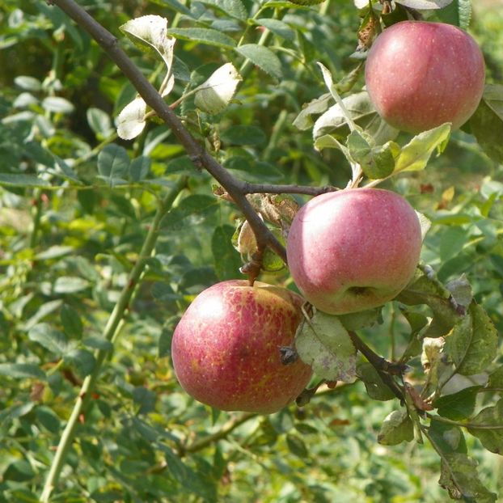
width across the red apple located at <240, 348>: 0.069 m
